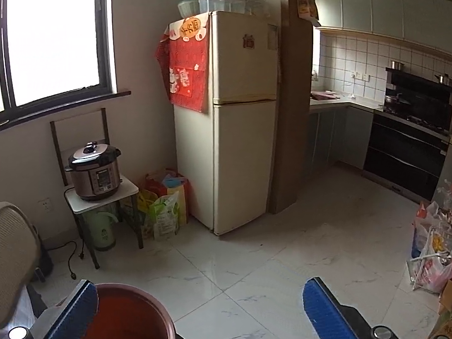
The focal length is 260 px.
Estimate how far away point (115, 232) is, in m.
1.75
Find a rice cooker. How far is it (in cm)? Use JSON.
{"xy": [92, 168], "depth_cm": 118.7}
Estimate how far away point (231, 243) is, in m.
1.64
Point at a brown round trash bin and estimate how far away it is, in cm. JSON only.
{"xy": [131, 330], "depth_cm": 50.0}
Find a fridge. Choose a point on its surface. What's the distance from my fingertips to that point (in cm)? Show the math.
Where the fingertips would meet: pixel (200, 277), depth ≈ 12.9 cm
Fridge: pixel (223, 142), depth ≈ 134.8 cm
Forward = object depth − fingertip depth = 134.8 − 12.9 = 121.9 cm
Right of the fingertips ≈ 13.7 cm
Down from the fingertips ≈ -39.0 cm
Straight-line distance = √(forward² + right² + down²) = √(121.9² + 13.7² + (-39.0)²) = 128.7 cm
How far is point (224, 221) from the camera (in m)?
1.64
